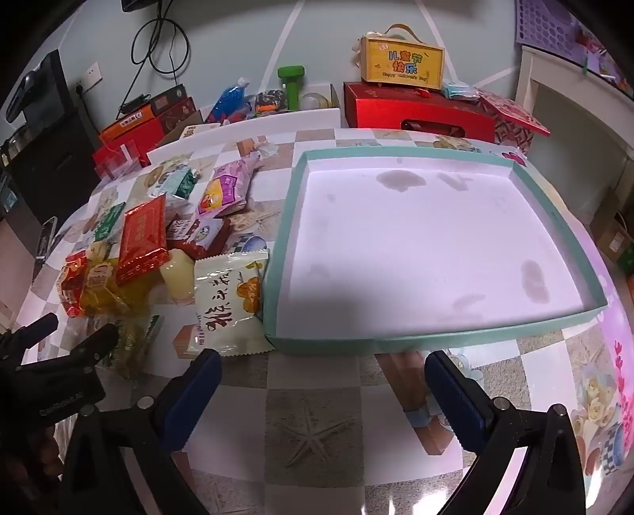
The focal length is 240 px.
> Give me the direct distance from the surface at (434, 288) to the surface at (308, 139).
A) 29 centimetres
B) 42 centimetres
A
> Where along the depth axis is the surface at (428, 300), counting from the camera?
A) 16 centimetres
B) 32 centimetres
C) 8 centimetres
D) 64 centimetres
A
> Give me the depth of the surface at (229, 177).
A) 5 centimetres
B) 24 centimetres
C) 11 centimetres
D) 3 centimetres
B
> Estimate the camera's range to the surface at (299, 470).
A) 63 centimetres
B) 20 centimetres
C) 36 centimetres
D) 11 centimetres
D
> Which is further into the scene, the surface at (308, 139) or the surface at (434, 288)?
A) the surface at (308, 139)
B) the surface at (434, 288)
A
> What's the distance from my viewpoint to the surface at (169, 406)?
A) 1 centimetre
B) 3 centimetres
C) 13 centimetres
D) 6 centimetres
D
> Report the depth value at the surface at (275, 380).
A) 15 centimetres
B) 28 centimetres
A
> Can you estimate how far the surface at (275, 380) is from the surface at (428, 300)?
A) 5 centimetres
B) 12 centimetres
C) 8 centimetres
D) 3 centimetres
B
